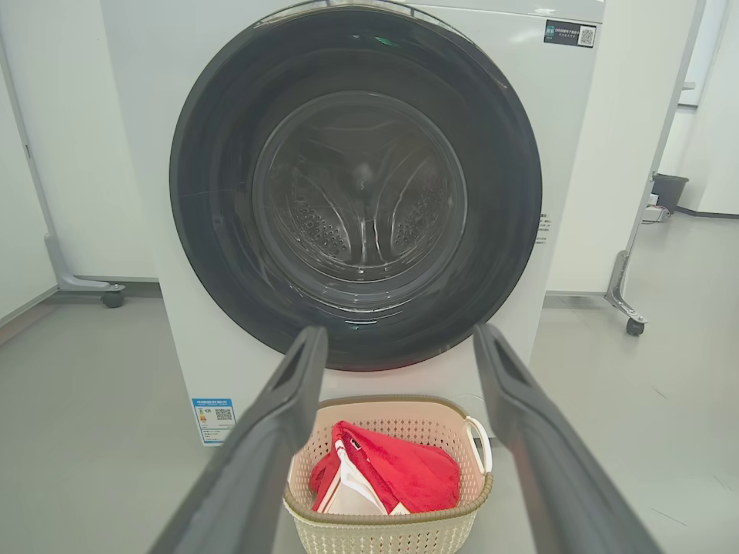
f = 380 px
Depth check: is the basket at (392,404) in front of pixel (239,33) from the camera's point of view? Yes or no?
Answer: no
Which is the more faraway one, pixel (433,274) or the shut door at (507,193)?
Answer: pixel (433,274)
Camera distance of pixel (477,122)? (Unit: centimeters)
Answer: 46.4 centimeters
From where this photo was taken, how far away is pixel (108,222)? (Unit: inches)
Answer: 41.5 inches
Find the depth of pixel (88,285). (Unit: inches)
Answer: 42.8 inches
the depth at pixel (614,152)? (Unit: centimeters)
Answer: 103.5 centimeters
